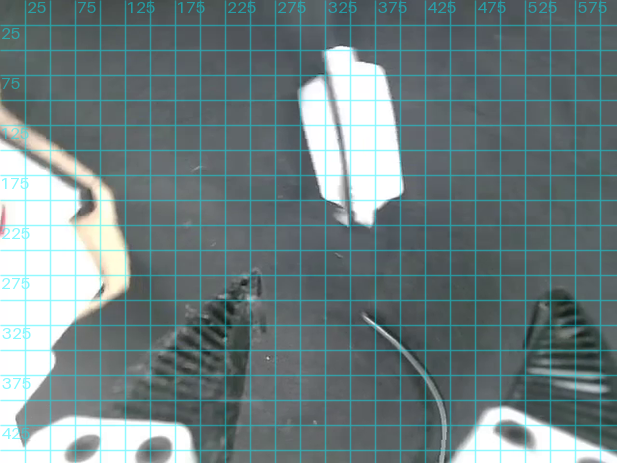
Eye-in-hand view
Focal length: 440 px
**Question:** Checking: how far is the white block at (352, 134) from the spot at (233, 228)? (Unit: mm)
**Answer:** 72 millimeters

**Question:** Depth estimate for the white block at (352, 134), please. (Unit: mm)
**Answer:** 187 millimeters

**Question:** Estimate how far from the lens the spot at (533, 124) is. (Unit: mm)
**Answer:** 182 millimeters

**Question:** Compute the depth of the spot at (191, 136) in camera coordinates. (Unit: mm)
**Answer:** 192 millimeters

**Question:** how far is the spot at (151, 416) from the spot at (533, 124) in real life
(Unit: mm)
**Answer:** 177 millimeters

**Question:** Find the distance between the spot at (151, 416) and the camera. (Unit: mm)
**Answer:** 80 millimeters

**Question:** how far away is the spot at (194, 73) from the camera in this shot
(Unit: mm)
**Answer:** 180 millimeters

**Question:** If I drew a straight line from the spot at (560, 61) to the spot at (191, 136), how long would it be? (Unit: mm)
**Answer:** 152 millimeters

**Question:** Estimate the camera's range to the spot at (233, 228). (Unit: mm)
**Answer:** 212 millimeters

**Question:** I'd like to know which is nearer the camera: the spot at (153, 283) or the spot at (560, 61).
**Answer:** The spot at (560, 61)

